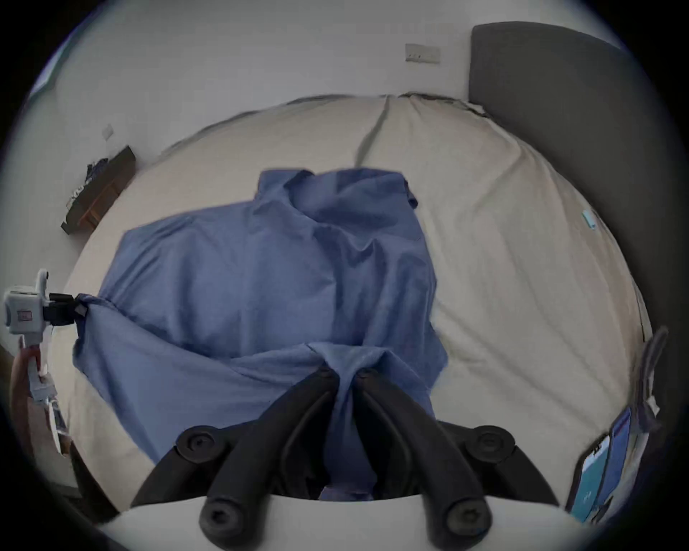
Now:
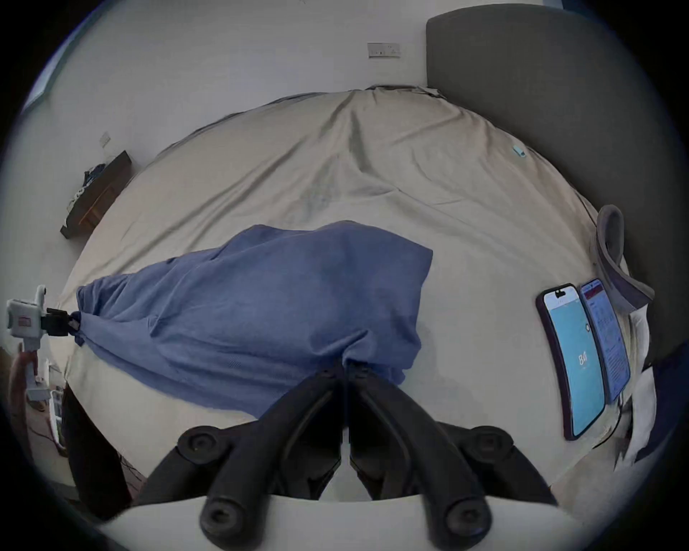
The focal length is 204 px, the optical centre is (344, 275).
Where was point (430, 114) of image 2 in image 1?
[493, 149]
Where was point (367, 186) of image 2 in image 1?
[460, 336]
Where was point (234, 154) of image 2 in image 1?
[238, 184]
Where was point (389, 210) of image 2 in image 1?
[486, 390]
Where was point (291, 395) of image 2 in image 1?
on the gripper
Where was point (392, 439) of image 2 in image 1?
on the gripper
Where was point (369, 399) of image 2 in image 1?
on the gripper
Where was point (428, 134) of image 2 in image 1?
[508, 193]
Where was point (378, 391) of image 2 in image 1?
on the gripper
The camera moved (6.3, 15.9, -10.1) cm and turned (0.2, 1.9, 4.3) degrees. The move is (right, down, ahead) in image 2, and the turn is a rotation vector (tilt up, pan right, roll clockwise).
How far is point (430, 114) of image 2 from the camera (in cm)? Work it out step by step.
Same point in image 1: (493, 149)
Lens distortion: too large to triangulate
Depth by eye ≈ 45.3 cm
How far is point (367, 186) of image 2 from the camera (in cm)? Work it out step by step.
Same point in image 1: (460, 336)
Lens distortion: too large to triangulate
Depth by eye ≈ 24.8 cm
